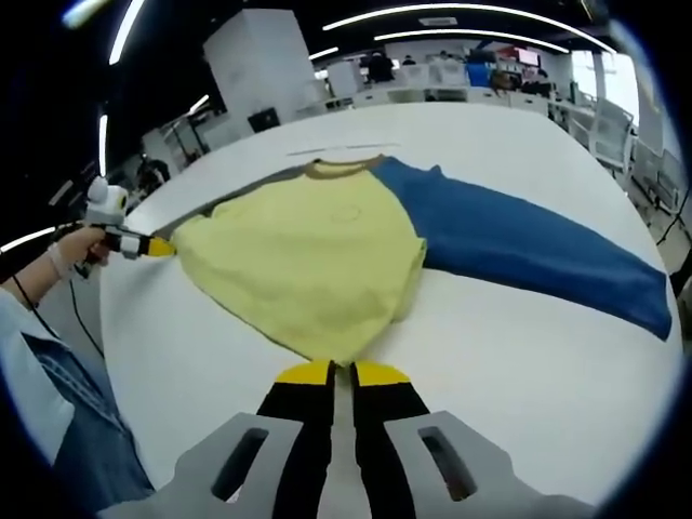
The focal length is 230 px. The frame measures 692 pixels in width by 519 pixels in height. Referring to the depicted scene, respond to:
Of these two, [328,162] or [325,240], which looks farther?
[328,162]

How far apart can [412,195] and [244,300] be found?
0.642 feet

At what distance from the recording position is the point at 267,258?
0.679 feet

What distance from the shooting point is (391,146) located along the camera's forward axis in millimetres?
376

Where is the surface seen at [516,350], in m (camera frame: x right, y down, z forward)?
(0.102, 0.053, 0.098)

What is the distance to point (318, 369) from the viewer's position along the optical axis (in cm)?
9.6

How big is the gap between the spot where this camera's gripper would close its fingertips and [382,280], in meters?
0.050

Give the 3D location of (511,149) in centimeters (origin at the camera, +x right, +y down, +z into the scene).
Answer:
(29.2, -19.1, 28.1)

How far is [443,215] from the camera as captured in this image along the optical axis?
0.628ft

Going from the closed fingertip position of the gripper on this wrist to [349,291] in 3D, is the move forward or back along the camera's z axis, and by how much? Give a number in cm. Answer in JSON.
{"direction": "forward", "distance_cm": 2.3}

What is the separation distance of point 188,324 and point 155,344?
58mm

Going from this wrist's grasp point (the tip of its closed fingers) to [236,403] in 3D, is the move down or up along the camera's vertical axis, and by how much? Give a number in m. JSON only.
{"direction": "down", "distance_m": 0.039}

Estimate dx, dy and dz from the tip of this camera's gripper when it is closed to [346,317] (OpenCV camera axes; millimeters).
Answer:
(-9, -19, 15)

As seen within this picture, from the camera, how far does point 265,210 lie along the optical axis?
29.6 centimetres

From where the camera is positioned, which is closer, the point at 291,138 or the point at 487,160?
the point at 487,160

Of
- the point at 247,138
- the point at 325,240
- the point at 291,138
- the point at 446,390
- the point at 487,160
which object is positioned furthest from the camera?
the point at 247,138

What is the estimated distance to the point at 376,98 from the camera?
184.9 cm

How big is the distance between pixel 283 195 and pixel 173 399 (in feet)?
0.961

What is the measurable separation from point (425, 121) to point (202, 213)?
56.4 centimetres

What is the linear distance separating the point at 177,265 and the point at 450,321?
343 mm

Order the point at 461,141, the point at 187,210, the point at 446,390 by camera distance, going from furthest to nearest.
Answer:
the point at 187,210, the point at 461,141, the point at 446,390

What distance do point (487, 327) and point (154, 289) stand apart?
389 mm

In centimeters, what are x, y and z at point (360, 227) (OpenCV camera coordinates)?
(1.7, -3.0, 20.9)

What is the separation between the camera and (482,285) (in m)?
0.137

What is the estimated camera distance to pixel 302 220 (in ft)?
0.818

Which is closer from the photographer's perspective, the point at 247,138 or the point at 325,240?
the point at 325,240

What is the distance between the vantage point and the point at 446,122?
17.59 inches
